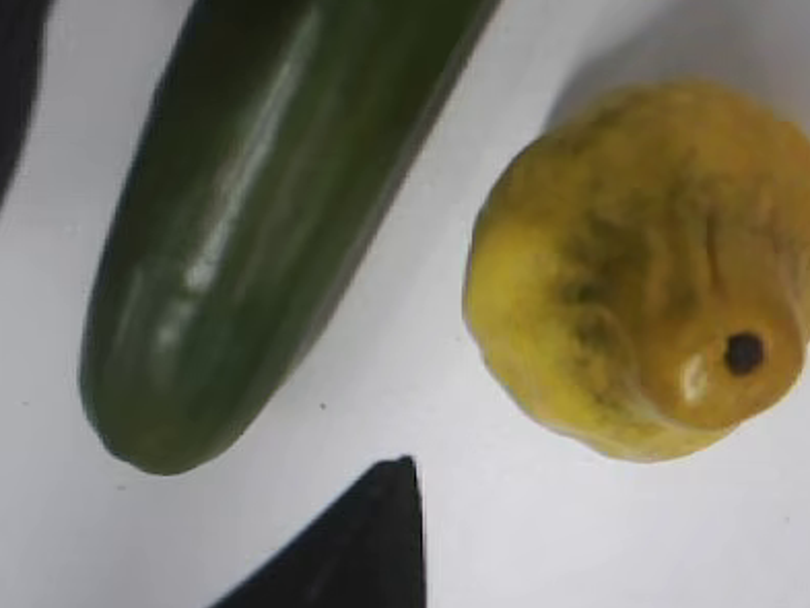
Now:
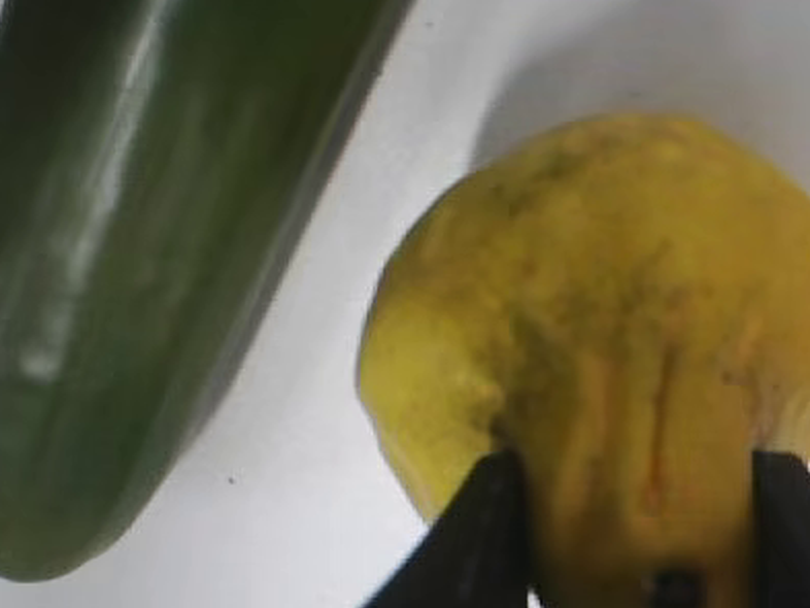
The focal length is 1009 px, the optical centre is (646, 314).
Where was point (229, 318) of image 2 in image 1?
[343, 251]
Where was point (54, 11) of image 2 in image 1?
[238, 0]
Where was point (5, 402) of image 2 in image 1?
[167, 310]
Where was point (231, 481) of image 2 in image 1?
[322, 407]
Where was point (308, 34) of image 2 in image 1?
[422, 23]
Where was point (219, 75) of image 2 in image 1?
[356, 51]
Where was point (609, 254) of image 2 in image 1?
[651, 170]
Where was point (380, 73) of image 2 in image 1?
[465, 64]
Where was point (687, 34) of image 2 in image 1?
[707, 34]
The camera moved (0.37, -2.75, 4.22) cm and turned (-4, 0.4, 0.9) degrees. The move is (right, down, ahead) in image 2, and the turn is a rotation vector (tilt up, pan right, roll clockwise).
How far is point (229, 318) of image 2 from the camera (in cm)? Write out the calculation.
Same point in image 1: (343, 251)
Lens distortion: small
Corrected for the turn = (343, 251) rotated by (4, -0.4, -0.9) degrees = (332, 185)
Parallax in y = 185 - 318 = -133 px
Pixels from centre = 185 - 314 = -129 px
Depth = (focal length * move down - pixels from centre * move ahead) / parallax = (1009 * (-2.75) - (-129) * 4.22) / (-133) = (-2774.75 - (-544.38)) / (-133) = -2230.37 / (-133) = 16.8 cm
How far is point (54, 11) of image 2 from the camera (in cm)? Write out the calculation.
Same point in image 1: (238, 0)
Lens distortion: small
Corrected for the turn = (238, 0) rotated by (4, -0.4, -0.9) degrees = (214, -73)
Parallax in x = 214 - 54 = 160 px
Pixels from centre = 214 - 646 = -432 px
Depth = (focal length * move right - pixels from centre * move ahead) / parallax = (1009 * 0.37 - (-432) * 4.22) / 160 = (373.33 - (-1823.04)) / 160 = 2196.37 / 160 = 13.7 cm
